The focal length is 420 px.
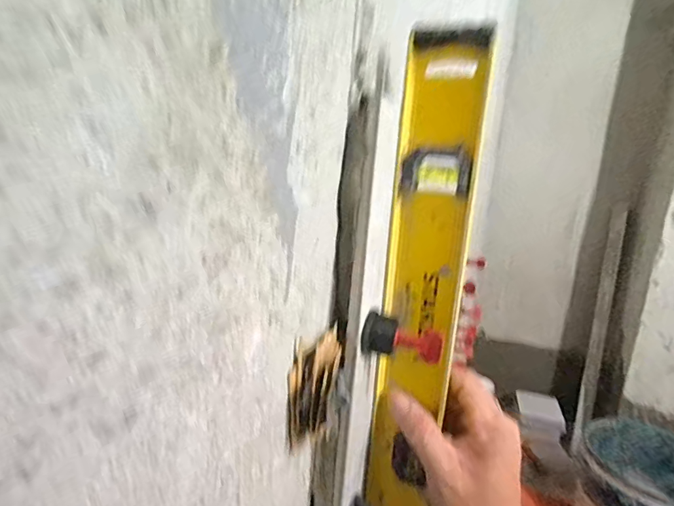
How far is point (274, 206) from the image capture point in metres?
0.189

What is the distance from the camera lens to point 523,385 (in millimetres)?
1745

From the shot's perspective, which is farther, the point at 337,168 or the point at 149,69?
the point at 337,168

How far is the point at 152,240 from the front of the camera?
0.420 feet

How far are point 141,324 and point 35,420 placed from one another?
0.035 meters

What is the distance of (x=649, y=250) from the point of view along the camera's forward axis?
1240 mm

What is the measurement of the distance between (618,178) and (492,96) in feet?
1.747

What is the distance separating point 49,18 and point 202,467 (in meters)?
0.160

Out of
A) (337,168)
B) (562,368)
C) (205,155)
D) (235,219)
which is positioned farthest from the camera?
(562,368)

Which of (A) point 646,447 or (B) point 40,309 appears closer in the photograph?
(B) point 40,309

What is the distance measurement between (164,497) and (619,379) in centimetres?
157.8

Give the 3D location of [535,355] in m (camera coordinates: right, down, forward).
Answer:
(0.805, 0.416, 1.692)

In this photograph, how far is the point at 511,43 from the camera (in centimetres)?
151.0

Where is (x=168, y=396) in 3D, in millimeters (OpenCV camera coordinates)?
(-59, 50, 146)

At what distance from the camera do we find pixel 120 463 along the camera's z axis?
0.426 feet

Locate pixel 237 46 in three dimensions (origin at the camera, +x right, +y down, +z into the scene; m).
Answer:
(-0.036, -0.074, 0.150)

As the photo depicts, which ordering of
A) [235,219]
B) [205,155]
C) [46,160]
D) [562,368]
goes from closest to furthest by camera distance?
[46,160] < [205,155] < [235,219] < [562,368]

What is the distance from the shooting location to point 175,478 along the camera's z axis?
0.511 feet

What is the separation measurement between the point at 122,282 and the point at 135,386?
0.115ft

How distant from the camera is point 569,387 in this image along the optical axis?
5.238ft

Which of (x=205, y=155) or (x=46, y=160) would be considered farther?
(x=205, y=155)

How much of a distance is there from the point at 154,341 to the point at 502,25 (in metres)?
1.682

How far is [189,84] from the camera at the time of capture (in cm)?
13.2
